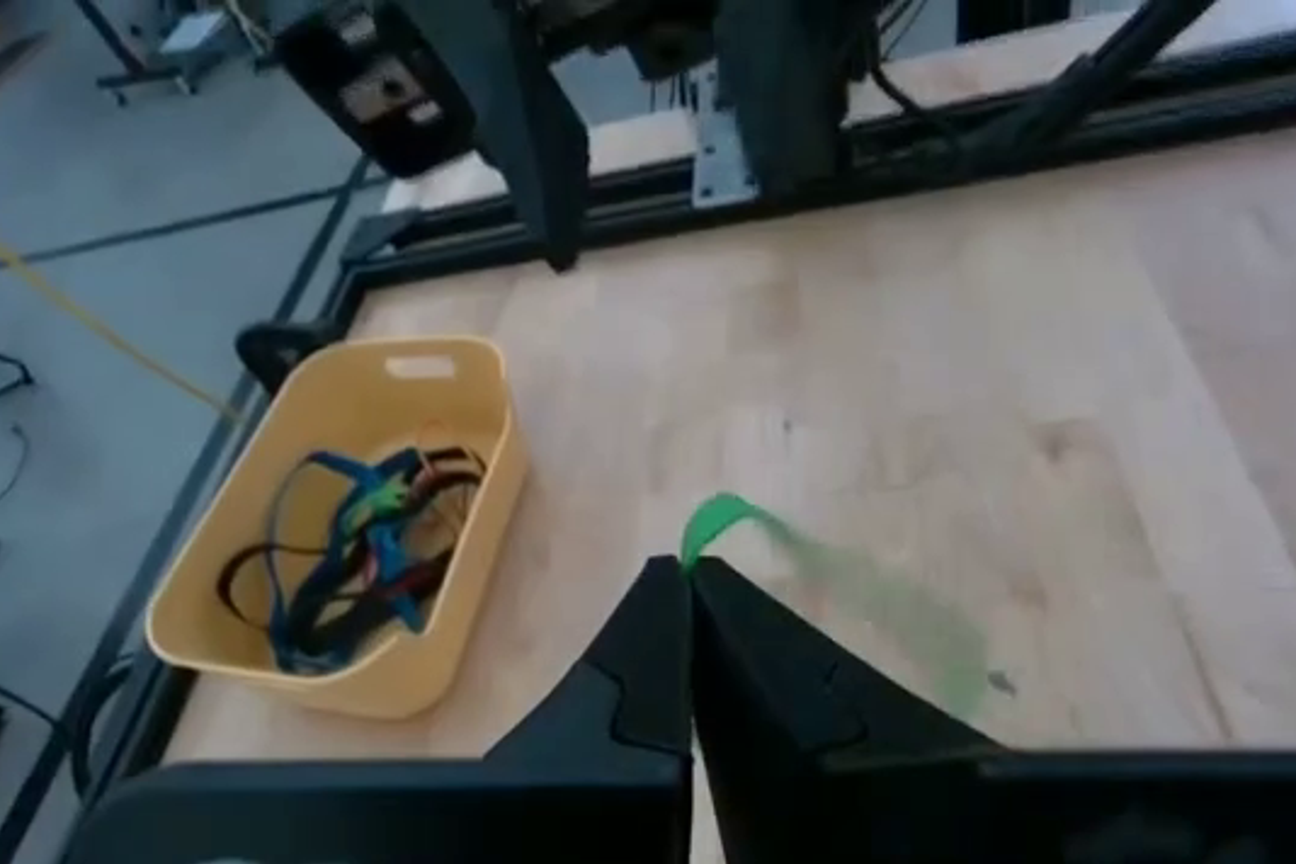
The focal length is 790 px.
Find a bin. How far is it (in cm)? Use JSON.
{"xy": [374, 389], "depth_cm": 46.9}
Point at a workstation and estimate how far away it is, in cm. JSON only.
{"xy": [1013, 367], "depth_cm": 40.8}
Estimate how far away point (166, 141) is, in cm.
344.1
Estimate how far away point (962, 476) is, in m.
0.38
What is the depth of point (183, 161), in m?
3.24
